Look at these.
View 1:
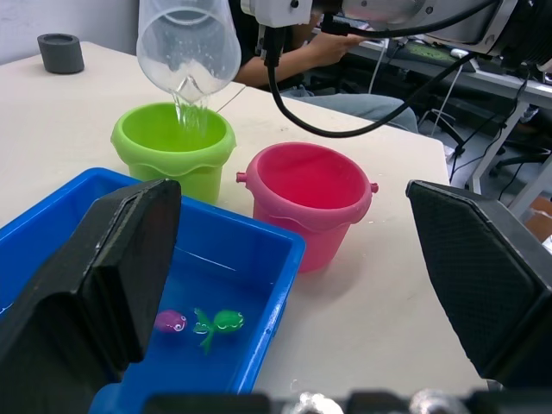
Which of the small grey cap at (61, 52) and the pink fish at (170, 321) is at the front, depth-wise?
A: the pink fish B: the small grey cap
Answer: A: the pink fish
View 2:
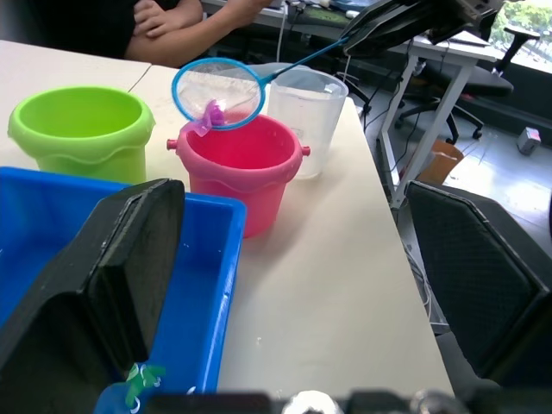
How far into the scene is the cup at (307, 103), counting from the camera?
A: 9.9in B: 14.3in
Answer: B: 14.3in
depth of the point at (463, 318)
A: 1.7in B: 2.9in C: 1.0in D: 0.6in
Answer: B: 2.9in
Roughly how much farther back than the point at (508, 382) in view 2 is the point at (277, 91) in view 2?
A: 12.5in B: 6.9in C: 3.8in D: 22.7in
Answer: A: 12.5in
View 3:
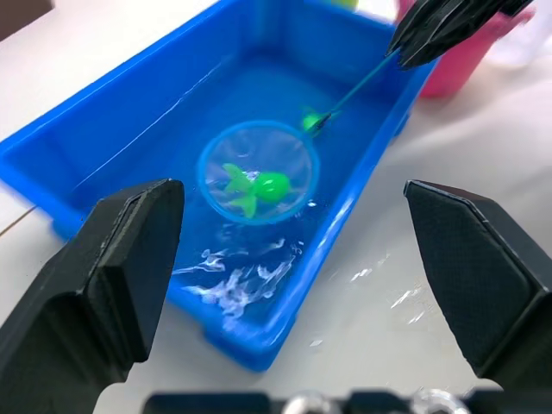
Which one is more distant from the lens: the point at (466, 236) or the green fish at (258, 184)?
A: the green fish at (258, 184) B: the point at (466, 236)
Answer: A: the green fish at (258, 184)
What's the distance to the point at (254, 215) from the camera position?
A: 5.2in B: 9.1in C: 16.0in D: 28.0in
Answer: B: 9.1in
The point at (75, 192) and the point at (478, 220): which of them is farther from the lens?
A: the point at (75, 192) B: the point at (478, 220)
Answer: A: the point at (75, 192)
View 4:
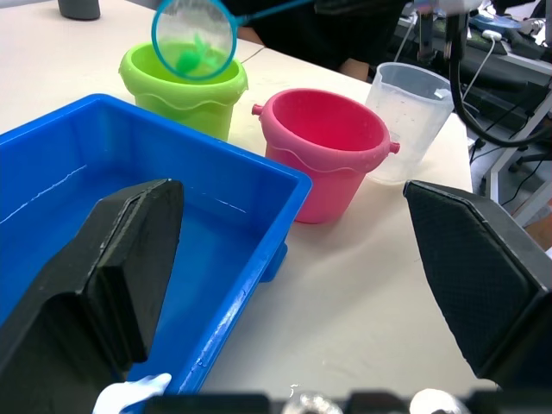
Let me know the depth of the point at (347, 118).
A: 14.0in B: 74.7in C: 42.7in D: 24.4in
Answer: A: 14.0in
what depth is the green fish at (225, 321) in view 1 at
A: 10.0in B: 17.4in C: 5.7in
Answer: A: 10.0in
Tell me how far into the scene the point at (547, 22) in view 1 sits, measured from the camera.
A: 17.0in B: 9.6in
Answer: B: 9.6in
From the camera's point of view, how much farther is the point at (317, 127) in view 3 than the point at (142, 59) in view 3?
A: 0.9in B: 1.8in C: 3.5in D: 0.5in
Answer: B: 1.8in
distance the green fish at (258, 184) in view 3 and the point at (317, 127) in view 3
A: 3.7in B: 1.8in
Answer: A: 3.7in
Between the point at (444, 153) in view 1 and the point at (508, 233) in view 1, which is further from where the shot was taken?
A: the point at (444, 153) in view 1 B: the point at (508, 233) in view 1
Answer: A: the point at (444, 153) in view 1
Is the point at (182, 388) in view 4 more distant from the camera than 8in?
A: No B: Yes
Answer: A: No
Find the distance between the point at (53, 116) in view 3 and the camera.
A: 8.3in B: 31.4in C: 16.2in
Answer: A: 8.3in
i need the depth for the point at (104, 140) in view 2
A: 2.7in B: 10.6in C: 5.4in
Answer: B: 10.6in
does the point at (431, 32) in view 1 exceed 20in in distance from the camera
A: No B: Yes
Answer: A: No
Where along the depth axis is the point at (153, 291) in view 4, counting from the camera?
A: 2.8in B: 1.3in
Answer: A: 2.8in
